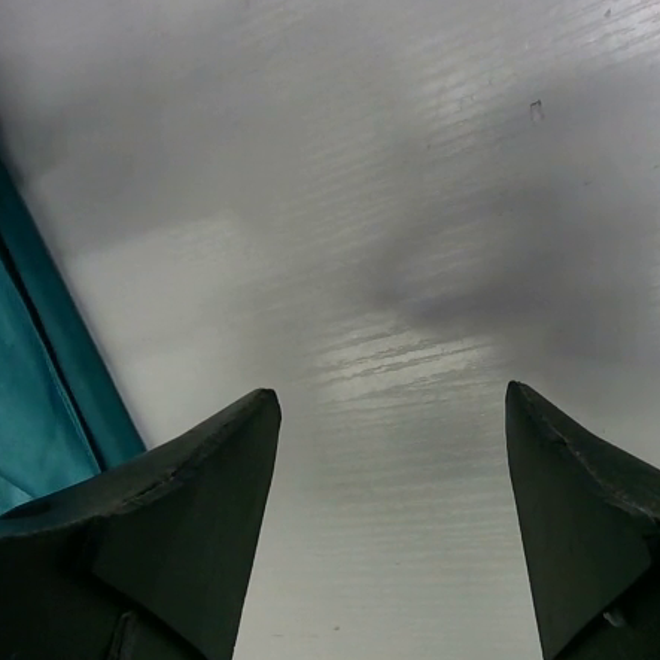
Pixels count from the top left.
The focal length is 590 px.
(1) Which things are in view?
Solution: Two gripper fingers, teal cloth-like material, a pale surface
(2) How far from the tips of my gripper is the point @ x=3, y=358, in cm? Format: JSON
Solution: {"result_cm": 17.1}
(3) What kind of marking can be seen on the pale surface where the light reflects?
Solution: It has fine, roughly parallel streaks that look like grain or brush marks.
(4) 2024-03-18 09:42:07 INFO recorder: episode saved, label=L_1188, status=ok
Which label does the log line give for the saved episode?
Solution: The saved episode has the label L_1188.
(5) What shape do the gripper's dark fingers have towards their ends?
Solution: Tapered, narrowing to blunt tips
